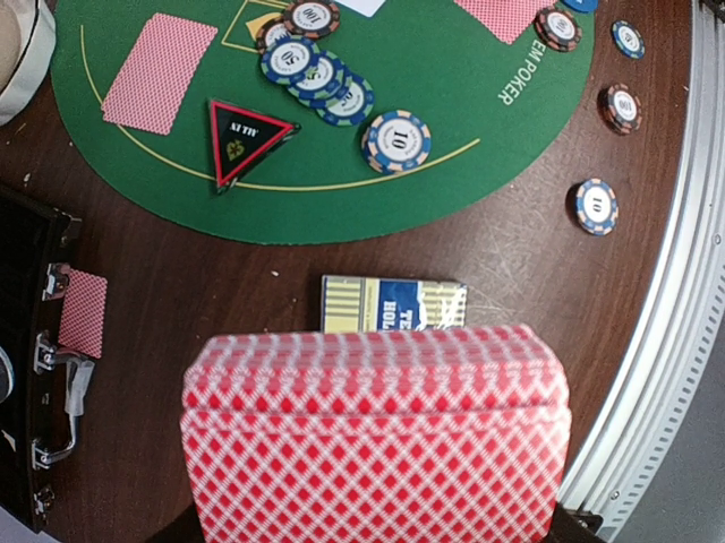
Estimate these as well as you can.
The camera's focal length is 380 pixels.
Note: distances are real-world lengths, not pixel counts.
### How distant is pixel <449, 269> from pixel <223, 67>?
About 8 inches, straight-line.

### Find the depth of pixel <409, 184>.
Pixel <409, 184> sits about 10 inches away.

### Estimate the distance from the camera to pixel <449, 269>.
Around 10 inches.

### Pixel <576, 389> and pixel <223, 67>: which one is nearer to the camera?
Pixel <223, 67>, I think.

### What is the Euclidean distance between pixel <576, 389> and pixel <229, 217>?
Approximately 12 inches.

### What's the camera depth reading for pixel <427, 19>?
Roughly 9 inches from the viewpoint.

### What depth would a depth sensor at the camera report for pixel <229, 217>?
Close to 9 inches.

